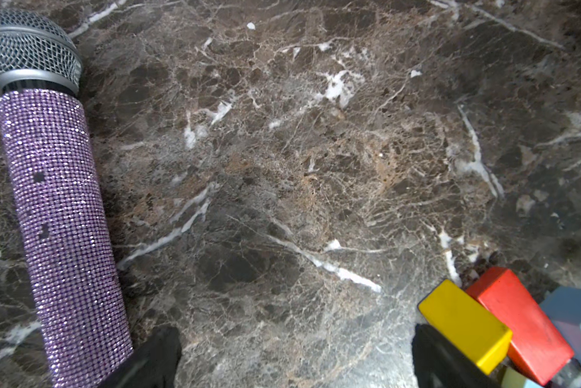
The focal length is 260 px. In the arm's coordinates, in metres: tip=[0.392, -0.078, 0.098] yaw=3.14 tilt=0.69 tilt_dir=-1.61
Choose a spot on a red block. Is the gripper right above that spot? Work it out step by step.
Red block: at (541, 351)
Spot straight below the gripper: (289, 297)
Gap right in the picture ≈ 0.155 m
Gap up in the picture ≈ -0.030 m
Picture right, in the arm's axes = (cos(yaw), sin(yaw)) = (cos(3.14), sin(3.14)) = (-1.000, 0.002)
Picture up, in the arm's axes = (-sin(yaw), cos(yaw)) = (-0.002, -1.000)
Move = gap right × picture right + gap up × picture up = 0.155 × (-1.000, 0.002) + (-0.030) × (-0.002, -1.000) = (-0.155, 0.030) m
Target = tip + move = (0.392, -0.078) + (-0.155, 0.030) = (0.237, -0.048) m
Distance to move = √((-0.155)² + 0.030²) = 0.158 m
Lined up (within 0.02 m)? 0.158 ≥ 0.02, so no
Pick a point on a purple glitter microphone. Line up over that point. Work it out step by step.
Purple glitter microphone: at (26, 51)
Spot straight below the gripper: (289, 297)
Gap right in the picture ≈ -0.154 m
Gap up in the picture ≈ 0.136 m
Picture right, in the arm's axes = (cos(yaw), sin(yaw)) = (cos(3.14), sin(3.14)) = (-1.000, 0.002)
Picture up, in the arm's axes = (-sin(yaw), cos(yaw)) = (-0.002, -1.000)
Move = gap right × picture right + gap up × picture up = -0.154 × (-1.000, 0.002) + 0.136 × (-0.002, -1.000) = (0.154, -0.136) m
Target = tip + move = (0.392, -0.078) + (0.154, -0.136) = (0.546, -0.214) m
Distance to move = √(0.154² + (-0.136)²) = 0.205 m
Lined up before the move (within 0.02 m)? 0.205 ≥ 0.02, so no
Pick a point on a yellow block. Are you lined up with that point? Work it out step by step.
Yellow block: at (466, 324)
Spot straight below the gripper: (289, 297)
Gap right in the picture ≈ 0.107 m
Gap up in the picture ≈ -0.013 m
Picture right, in the arm's axes = (cos(yaw), sin(yaw)) = (cos(3.14), sin(3.14)) = (-1.000, 0.002)
Picture up, in the arm's axes = (-sin(yaw), cos(yaw)) = (-0.002, -1.000)
Move = gap right × picture right + gap up × picture up = 0.107 × (-1.000, 0.002) + (-0.013) × (-0.002, -1.000) = (-0.107, 0.013) m
Target = tip + move = (0.392, -0.078) + (-0.107, 0.013) = (0.285, -0.065) m
Distance to move = √((-0.107)² + 0.013²) = 0.108 m
Lined up (within 0.02 m)? 0.108 ≥ 0.02, so no
